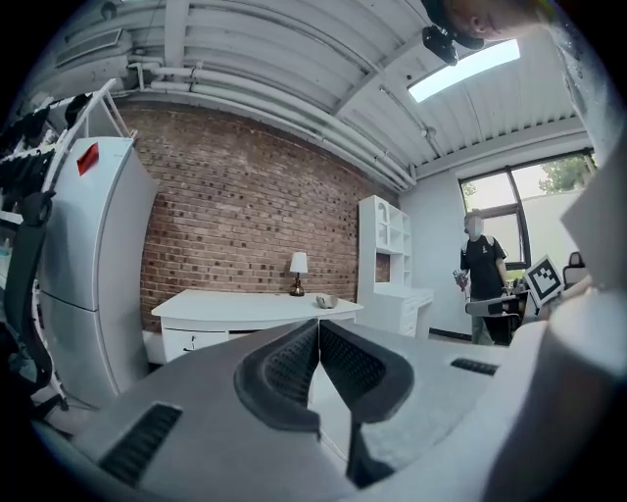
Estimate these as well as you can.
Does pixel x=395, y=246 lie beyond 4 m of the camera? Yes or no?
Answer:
No
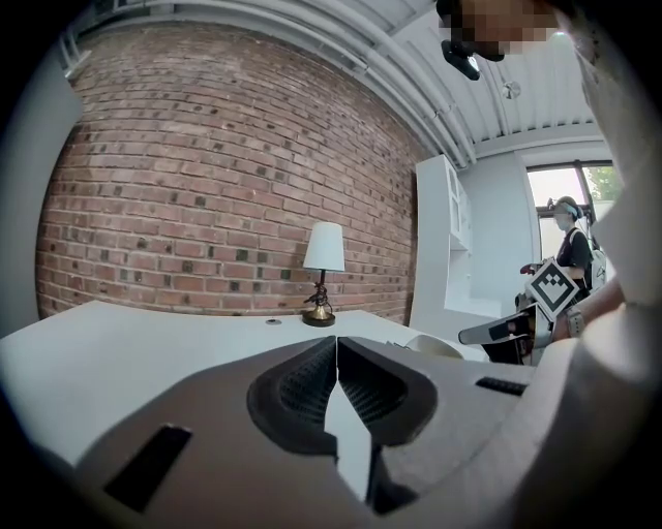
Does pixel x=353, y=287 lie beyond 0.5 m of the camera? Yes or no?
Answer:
Yes
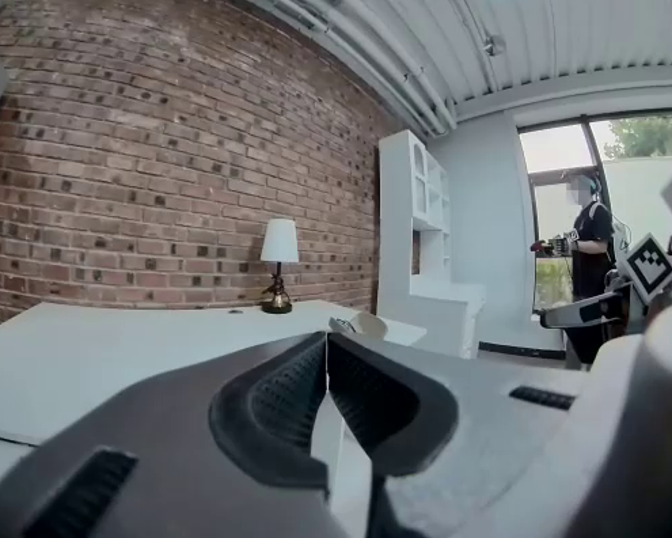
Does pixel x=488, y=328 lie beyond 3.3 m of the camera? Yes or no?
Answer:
No
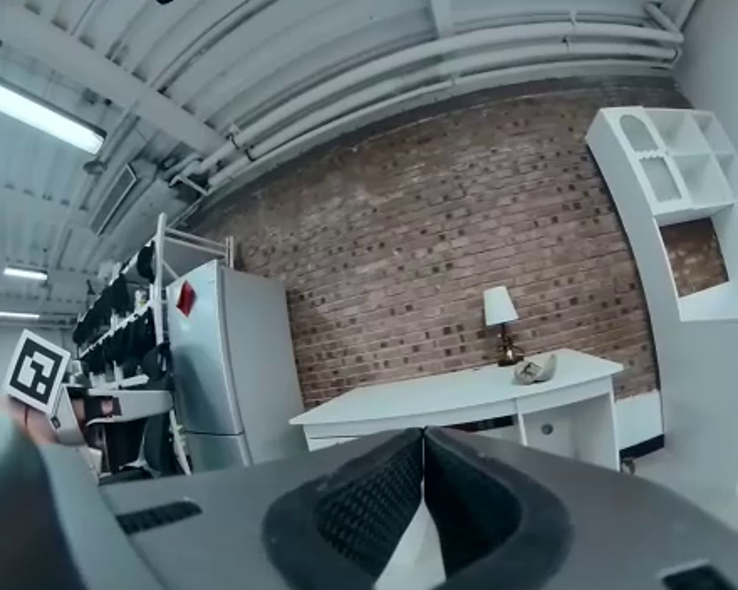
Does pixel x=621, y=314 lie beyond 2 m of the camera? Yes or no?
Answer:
No
